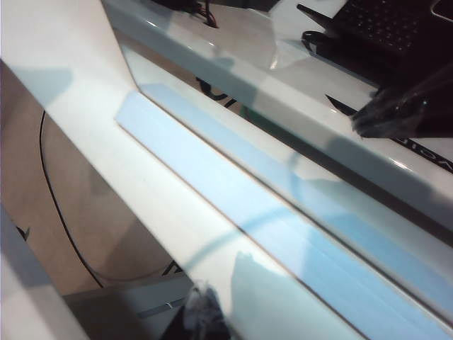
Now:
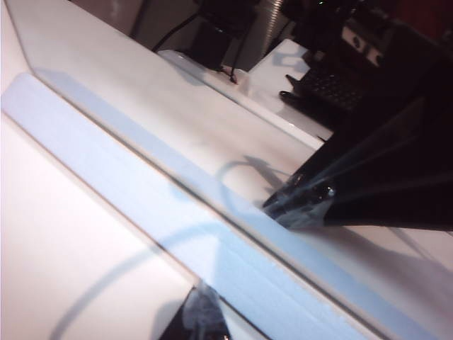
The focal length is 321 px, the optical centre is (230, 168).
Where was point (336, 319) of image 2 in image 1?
out of view
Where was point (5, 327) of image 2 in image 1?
out of view
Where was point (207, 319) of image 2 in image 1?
on the gripper
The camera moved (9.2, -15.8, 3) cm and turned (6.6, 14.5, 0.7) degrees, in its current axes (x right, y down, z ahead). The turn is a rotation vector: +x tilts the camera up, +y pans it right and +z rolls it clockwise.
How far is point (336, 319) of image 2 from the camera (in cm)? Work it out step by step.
Same point in image 1: out of view, so can't triangulate
Depth ~ 9.1 cm
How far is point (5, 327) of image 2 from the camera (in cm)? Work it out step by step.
Same point in image 1: out of view, so can't triangulate
Depth ~ 10.5 cm
